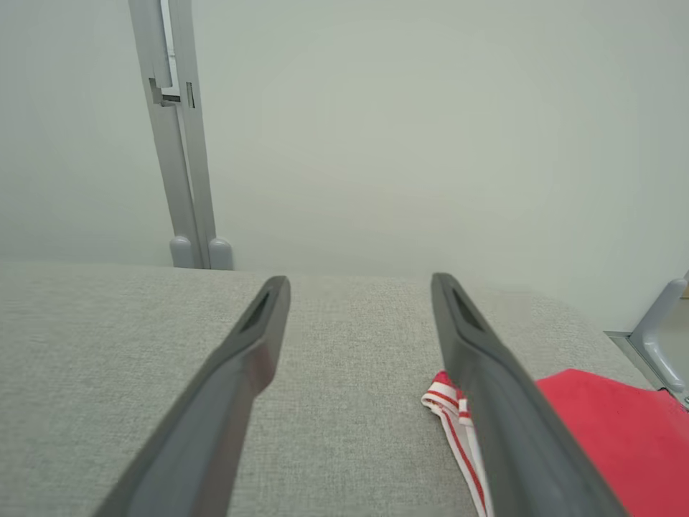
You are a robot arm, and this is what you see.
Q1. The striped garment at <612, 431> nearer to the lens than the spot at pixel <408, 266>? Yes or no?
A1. yes

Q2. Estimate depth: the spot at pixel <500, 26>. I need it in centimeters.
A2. ~47.3 cm

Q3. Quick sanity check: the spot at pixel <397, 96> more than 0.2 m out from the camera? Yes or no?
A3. yes

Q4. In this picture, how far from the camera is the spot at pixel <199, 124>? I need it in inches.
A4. ~21.4 in

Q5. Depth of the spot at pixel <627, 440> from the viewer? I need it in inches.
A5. ~7.9 in

